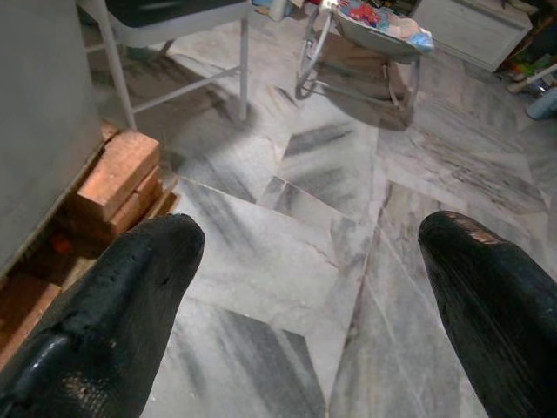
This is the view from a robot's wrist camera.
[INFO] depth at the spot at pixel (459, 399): 85.3 cm
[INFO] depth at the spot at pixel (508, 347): 6.4 cm
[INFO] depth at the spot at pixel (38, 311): 64.9 cm
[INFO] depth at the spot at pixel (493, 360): 6.8 cm
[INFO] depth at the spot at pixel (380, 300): 94.6 cm
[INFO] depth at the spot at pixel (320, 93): 142.1 cm
